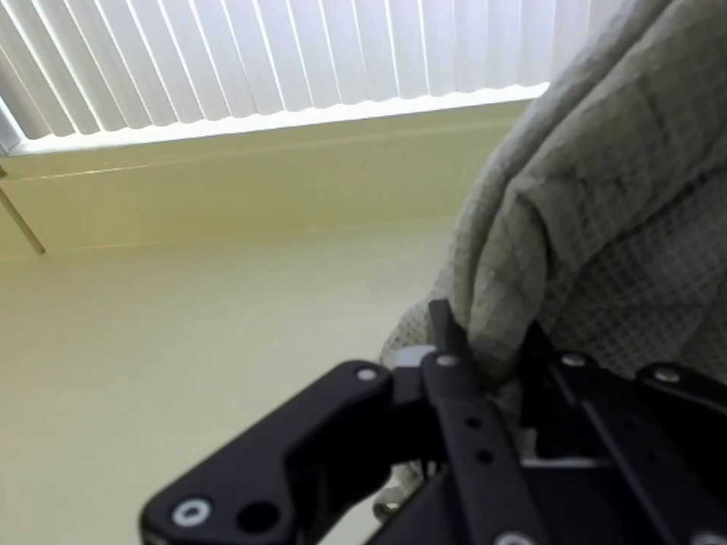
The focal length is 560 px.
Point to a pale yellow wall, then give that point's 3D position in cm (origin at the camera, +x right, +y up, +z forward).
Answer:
(151, 364), at (-14.3, -6.2, 37.8)

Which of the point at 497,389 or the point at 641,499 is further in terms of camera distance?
the point at 497,389

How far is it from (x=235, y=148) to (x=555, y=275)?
33.3cm

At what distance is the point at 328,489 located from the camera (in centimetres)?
10.8

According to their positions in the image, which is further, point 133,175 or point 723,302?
point 133,175

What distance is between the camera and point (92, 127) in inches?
17.06

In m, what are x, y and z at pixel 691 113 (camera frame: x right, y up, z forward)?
(0.073, 0.035, 0.122)

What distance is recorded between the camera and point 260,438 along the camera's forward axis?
0.324 ft

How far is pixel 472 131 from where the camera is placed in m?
0.401

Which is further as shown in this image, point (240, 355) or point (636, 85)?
point (240, 355)

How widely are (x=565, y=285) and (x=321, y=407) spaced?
2.89 inches

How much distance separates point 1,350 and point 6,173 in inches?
5.77

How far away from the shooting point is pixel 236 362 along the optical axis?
366 mm

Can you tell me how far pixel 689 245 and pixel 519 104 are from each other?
27.0 cm

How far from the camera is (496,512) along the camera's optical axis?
0.073 meters

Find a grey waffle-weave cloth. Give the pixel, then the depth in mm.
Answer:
[674,219], 139 mm

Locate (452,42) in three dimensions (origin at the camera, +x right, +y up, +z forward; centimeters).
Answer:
(5.9, 15.3, 36.9)

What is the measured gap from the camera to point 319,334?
1.221 feet

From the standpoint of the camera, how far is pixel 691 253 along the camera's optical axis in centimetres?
14.3
